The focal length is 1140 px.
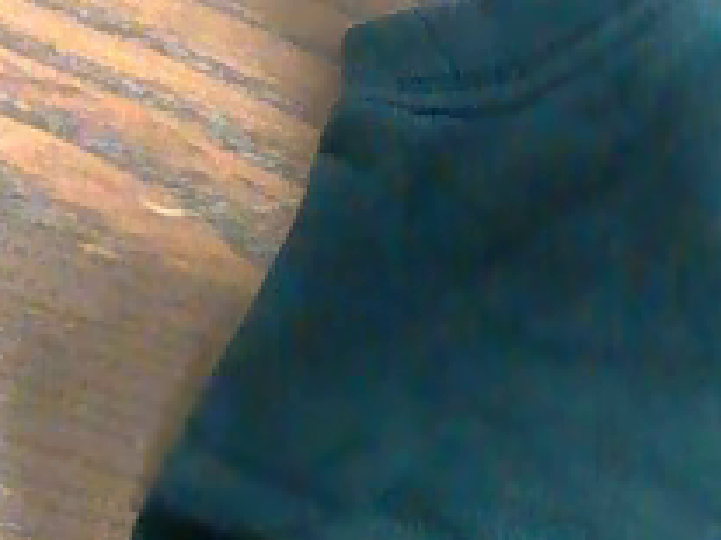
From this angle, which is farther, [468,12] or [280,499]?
[468,12]

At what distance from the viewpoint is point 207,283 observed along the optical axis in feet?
0.660

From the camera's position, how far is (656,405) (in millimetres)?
208

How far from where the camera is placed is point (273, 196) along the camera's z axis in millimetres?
207

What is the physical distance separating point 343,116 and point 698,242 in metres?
0.073

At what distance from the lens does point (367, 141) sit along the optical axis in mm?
212

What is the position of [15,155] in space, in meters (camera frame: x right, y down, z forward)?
(-0.055, -0.018, 0.202)

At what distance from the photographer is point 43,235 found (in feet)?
0.654

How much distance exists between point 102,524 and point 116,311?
0.034m

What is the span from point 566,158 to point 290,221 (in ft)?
0.177

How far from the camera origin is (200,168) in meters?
0.206

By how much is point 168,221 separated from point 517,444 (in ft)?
0.234

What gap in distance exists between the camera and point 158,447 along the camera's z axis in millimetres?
193

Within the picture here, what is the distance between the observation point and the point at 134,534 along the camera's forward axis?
0.189 m

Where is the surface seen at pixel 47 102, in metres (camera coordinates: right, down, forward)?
(-0.050, -0.027, 0.205)

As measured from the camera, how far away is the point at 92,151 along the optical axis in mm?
204

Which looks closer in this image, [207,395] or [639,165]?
[207,395]

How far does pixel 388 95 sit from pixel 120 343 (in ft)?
0.213

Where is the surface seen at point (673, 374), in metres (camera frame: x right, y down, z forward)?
(0.060, 0.020, 0.210)

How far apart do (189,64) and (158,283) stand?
0.130 ft
